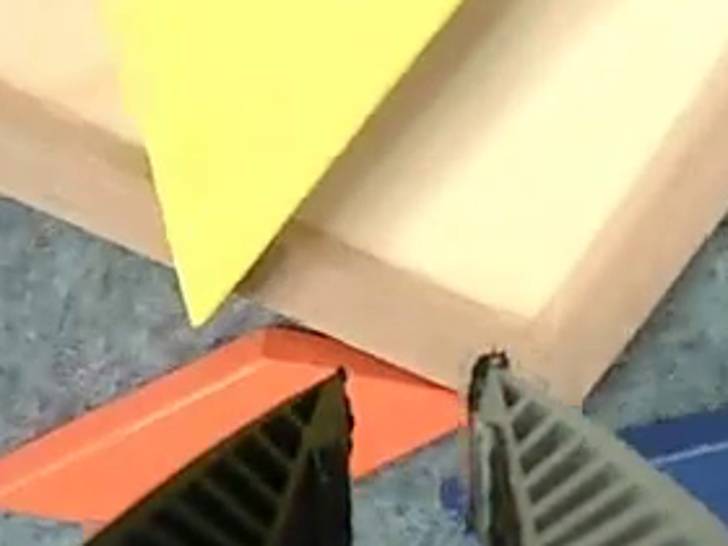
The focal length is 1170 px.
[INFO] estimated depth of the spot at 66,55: 14 cm.
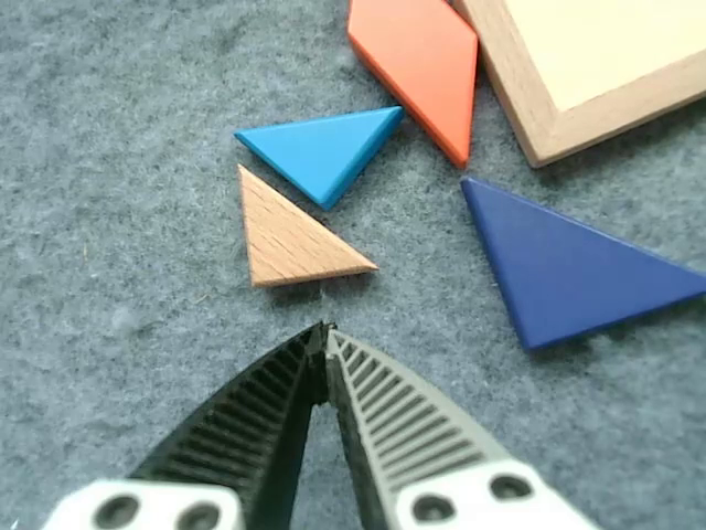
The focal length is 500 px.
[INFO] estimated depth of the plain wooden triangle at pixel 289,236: 13 cm.
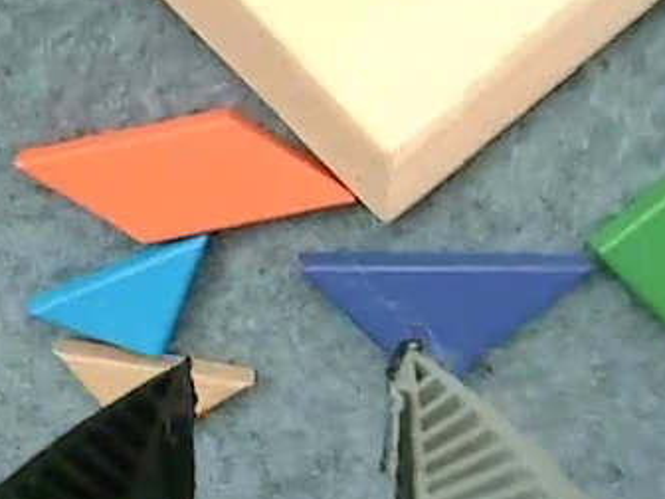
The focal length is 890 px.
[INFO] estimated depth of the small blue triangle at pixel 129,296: 20 cm.
